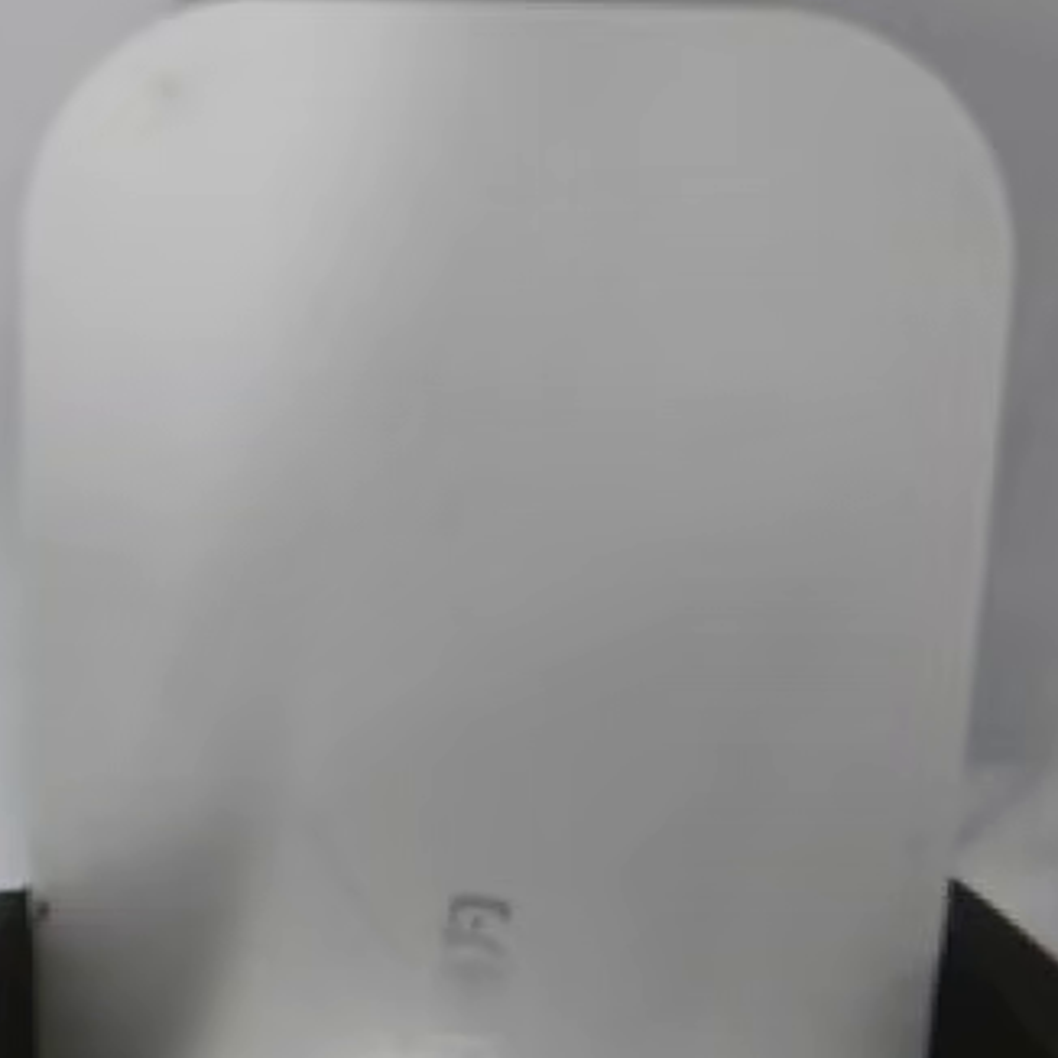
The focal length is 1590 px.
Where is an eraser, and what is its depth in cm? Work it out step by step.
Location: (507, 689)
Edges: (29, 743), (960, 767)
Size in the image = √((960 - 29)² + (767 - 743)²) = 931 px
True size ≈ 6.2 cm
Distance from the camera = focal length × true size / size in the image = 1590 × 6.2 / 931 = 10.6 cm
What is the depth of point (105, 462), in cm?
10.3
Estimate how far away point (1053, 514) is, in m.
0.127
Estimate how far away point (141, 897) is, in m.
0.110
